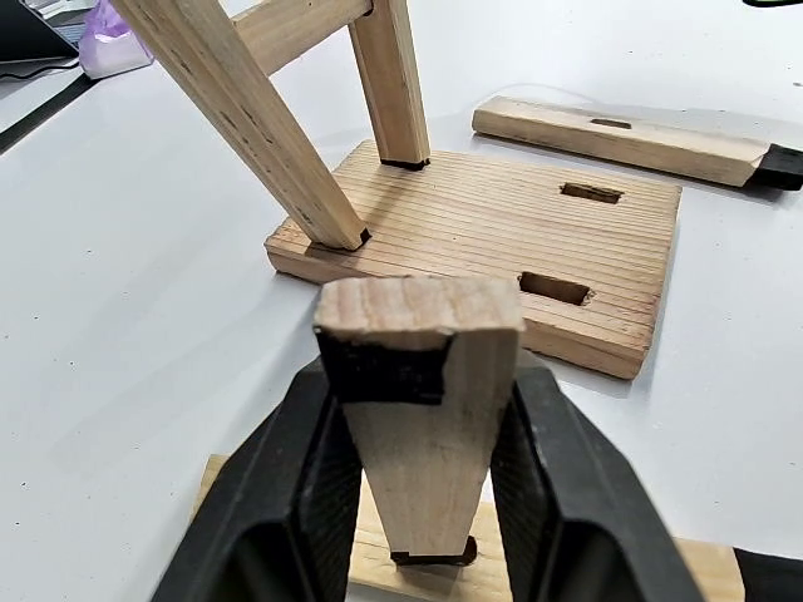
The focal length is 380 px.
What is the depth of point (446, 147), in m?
0.320
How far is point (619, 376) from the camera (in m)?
0.183
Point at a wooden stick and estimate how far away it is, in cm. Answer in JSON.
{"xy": [191, 36], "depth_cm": 13.4}
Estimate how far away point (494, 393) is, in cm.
6.4
